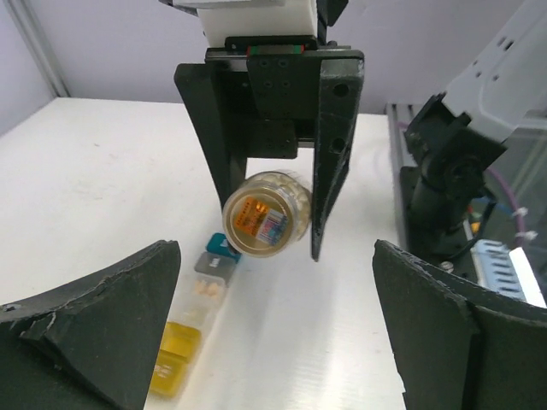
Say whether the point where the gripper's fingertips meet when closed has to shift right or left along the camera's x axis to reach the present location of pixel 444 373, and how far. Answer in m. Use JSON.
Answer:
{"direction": "right", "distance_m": 0.043}

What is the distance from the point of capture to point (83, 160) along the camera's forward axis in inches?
21.53

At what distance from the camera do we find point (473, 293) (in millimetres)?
86

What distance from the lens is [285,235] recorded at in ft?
0.578

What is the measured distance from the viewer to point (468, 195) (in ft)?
1.128

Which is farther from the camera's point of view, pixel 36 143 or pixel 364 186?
pixel 36 143

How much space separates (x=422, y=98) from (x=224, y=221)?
0.584 m

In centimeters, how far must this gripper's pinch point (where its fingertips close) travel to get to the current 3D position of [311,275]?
23.2

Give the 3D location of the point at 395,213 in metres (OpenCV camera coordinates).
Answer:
(0.158, 0.006, 0.436)

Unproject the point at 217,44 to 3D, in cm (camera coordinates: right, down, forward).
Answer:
(-3.1, -9.0, 18.3)

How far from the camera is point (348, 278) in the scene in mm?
366

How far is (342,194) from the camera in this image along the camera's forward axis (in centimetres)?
46.4

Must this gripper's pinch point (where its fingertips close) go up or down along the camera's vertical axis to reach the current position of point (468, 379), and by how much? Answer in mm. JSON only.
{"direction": "down", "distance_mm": 20}

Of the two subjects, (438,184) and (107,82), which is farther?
(107,82)

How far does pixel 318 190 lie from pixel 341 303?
18.3 cm

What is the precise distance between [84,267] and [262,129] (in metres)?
0.295

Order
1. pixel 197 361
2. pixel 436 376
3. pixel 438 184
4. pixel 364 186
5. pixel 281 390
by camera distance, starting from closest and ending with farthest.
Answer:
pixel 436 376
pixel 281 390
pixel 197 361
pixel 438 184
pixel 364 186

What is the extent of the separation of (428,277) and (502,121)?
27.5cm

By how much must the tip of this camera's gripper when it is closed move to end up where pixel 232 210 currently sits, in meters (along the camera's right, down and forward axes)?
(-0.022, -0.017, 0.030)

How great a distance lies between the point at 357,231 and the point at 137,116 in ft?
1.576

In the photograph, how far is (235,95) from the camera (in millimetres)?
205

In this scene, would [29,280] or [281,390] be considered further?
[29,280]

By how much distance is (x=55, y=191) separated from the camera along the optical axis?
19.29 inches

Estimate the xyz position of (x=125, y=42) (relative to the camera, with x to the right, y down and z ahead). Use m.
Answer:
(-0.295, -0.329, 0.657)

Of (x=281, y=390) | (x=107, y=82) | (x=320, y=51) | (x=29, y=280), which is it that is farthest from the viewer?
(x=107, y=82)

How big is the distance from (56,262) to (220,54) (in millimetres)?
347

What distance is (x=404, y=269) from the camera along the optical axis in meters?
0.111
